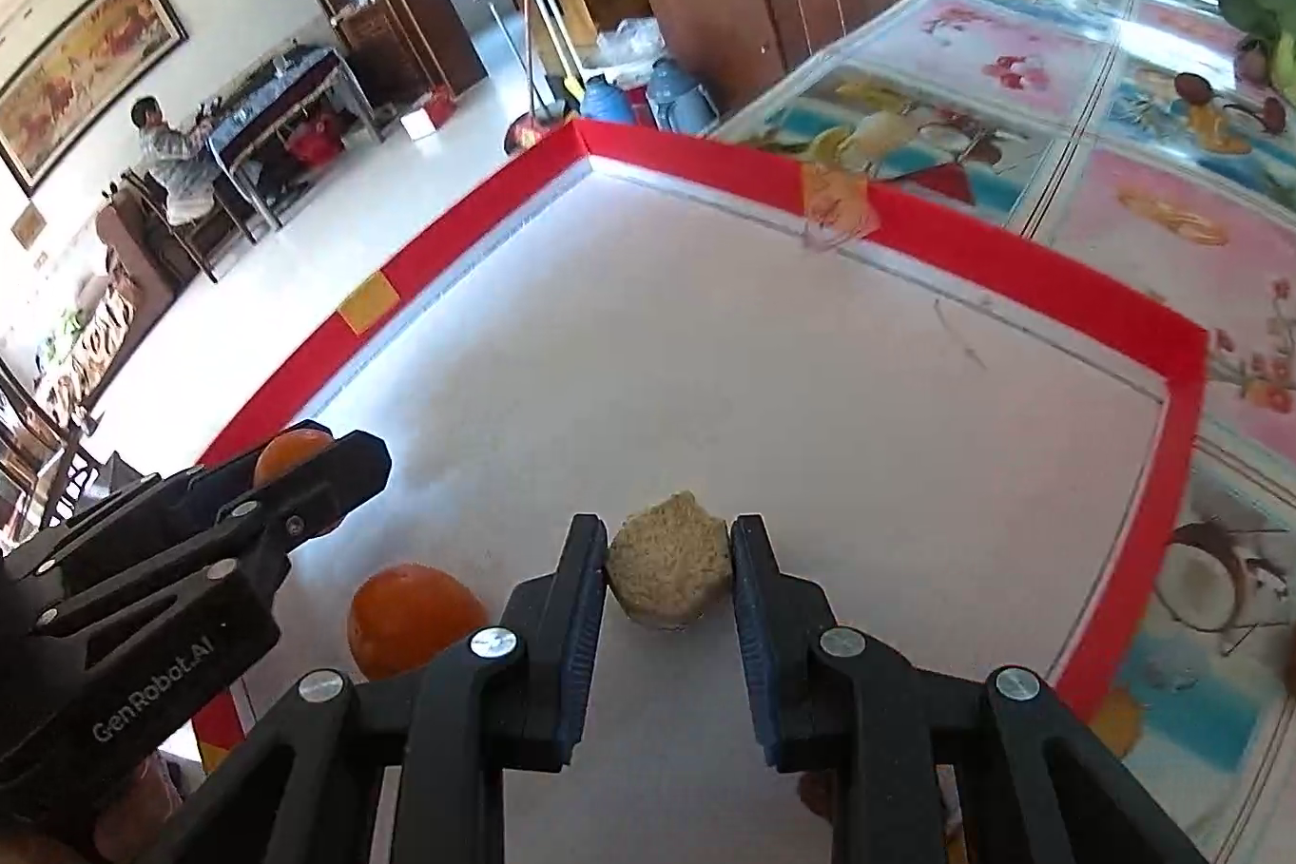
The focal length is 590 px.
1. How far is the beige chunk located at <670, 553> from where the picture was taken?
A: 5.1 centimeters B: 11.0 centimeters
B: 11.0 centimeters
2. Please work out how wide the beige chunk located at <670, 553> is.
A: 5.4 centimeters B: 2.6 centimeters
B: 2.6 centimeters
